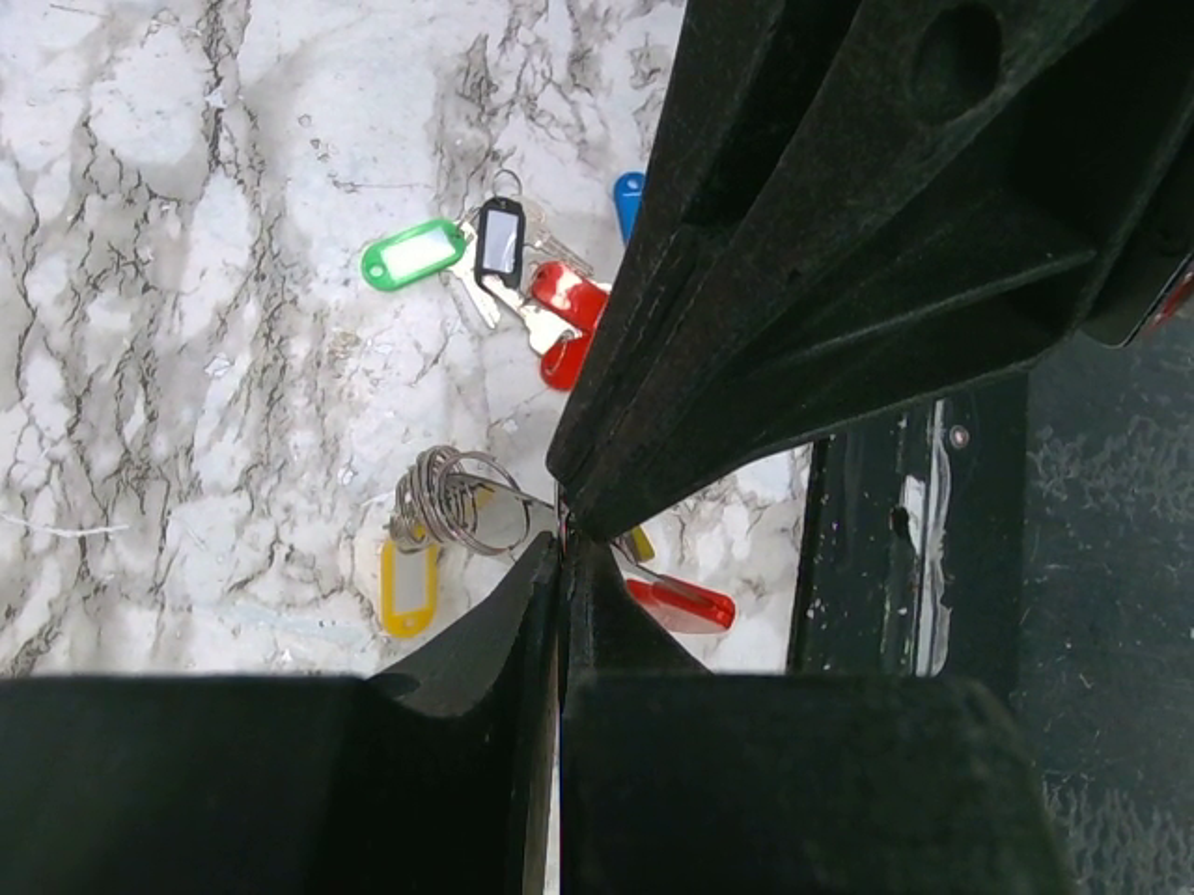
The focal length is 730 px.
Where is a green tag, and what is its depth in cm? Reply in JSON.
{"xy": [400, 260], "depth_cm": 32.5}
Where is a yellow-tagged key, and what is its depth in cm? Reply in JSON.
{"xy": [407, 573], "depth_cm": 29.7}
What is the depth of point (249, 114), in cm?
32.2
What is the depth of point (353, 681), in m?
0.03
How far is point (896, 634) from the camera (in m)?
0.36
